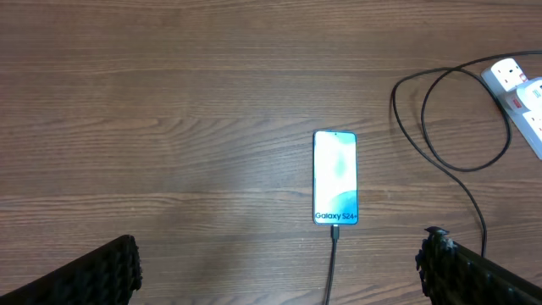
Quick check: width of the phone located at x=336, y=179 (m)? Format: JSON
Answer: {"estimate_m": 0.075}
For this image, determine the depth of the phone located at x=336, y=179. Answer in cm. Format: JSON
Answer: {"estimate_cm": 46.3}
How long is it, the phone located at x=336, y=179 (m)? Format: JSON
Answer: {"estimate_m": 0.155}
